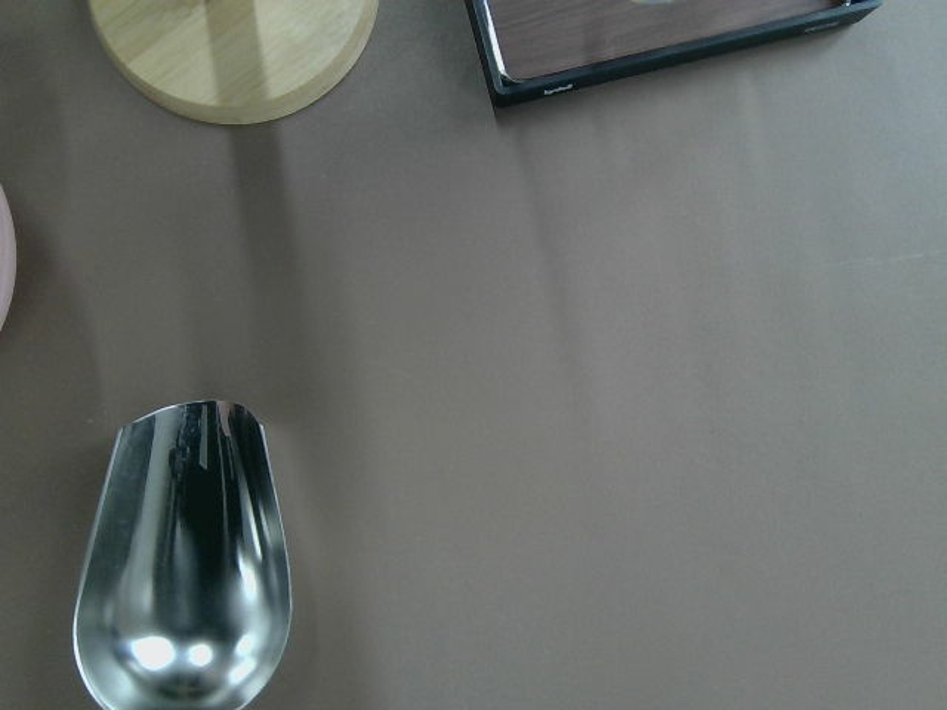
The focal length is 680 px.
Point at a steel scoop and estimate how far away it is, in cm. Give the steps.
Position in the image: (182, 607)
Edges: (88, 555), (286, 555)
Span in pixels = 286 - 88 = 198 px
True span ≈ 9.0 cm
Distance from the camera = focal length * true span / span in pixels = 680 * 9.0 / 198 = 30.9 cm
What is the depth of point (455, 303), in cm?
35.9
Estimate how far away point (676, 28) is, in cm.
36.5
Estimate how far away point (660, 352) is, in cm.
36.1
